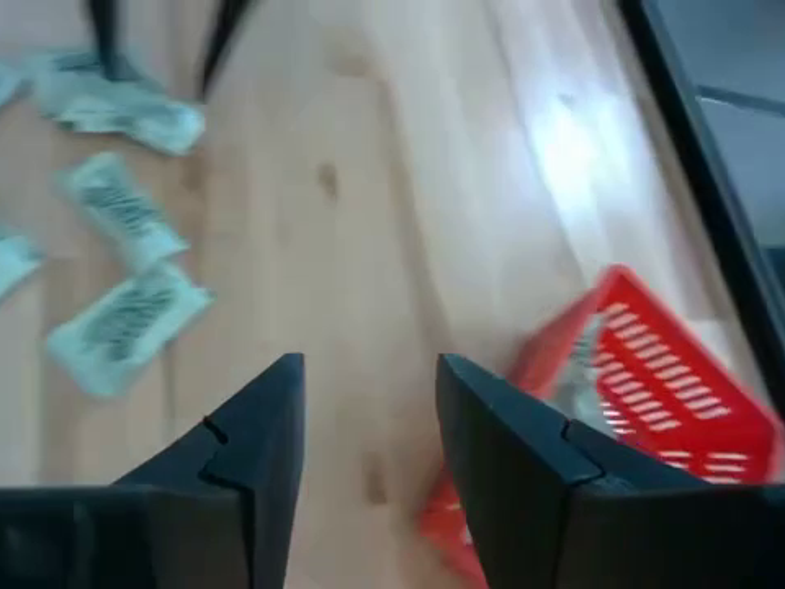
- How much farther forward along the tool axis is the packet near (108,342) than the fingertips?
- Around 8.7 cm to go.
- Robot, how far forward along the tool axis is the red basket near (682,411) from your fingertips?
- Approximately 12.9 cm.
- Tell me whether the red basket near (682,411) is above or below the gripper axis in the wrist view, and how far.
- Should be 9.1 cm down.
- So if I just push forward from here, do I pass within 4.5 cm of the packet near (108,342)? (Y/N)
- N
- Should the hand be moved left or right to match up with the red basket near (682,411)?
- The answer is right.
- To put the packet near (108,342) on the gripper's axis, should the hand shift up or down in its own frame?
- Move the gripper down.
